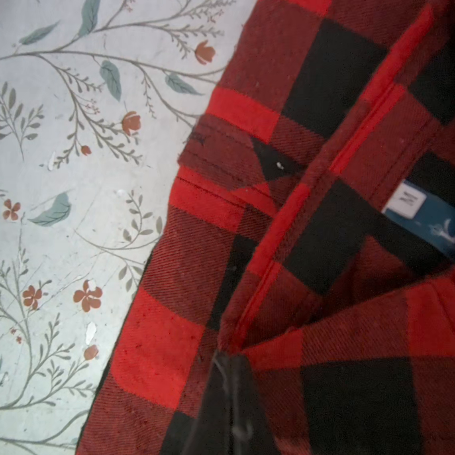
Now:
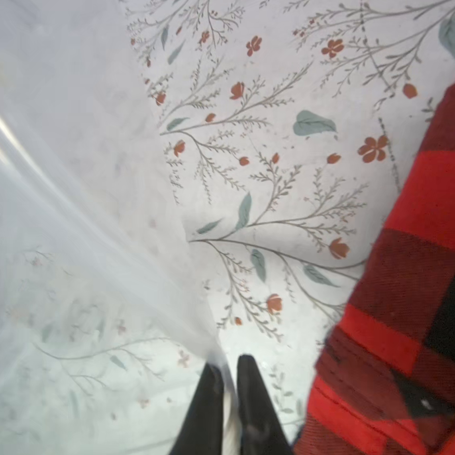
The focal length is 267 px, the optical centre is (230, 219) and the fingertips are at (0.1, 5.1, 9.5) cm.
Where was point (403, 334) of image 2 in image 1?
[265, 106]
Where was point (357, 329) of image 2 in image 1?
[222, 106]
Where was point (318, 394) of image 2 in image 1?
[182, 183]
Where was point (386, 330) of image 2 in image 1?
[250, 102]
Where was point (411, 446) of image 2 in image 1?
[263, 207]
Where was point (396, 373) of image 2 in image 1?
[256, 141]
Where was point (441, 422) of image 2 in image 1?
[290, 179]
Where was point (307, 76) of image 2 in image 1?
out of view
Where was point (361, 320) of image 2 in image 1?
[227, 97]
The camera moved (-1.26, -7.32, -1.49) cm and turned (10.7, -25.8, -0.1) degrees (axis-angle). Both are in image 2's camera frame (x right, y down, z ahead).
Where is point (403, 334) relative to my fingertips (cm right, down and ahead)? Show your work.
Same point in image 1: (265, 106)
Lens distortion: small
Without the rotation = (265, 106) rotated by (-10.7, 25.8, 0.1) degrees = (398, 148)
Parallax in y = 148 - 334 = -186 px
Pixels from centre = 148 - 219 = -71 px
Depth = (focal length × move down - pixels from centre × move ahead) / parallax = (267 × (-7.32) - (-71) × (-1.49)) / (-186) = (-1954.44 - 105.79) / (-186) = -2060.23 / (-186) = 11.1 cm
Right of the camera ≈ 7.2 cm
Down from the camera ≈ 4.5 cm
Offset = (right, down, depth) - fingertips = (7.2, 4.5, 11.1) - (0.1, 5.1, 9.5) = (7.1, -0.6, 1.6) cm
Between the fingers? no
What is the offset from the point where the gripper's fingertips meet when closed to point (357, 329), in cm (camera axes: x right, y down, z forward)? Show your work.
Same point in image 1: (222, 106)
Lens distortion: small, but non-square pixels can throw off triangulation
Estimated depth ≈ 13.0 cm
Right of the camera ≈ 6.2 cm
Down from the camera ≈ 5.0 cm
Offset = (right, down, depth) - fingertips = (6.2, 5.0, 13.0) - (0.1, 5.1, 9.5) = (6.1, -0.1, 3.5) cm
Between the fingers? no
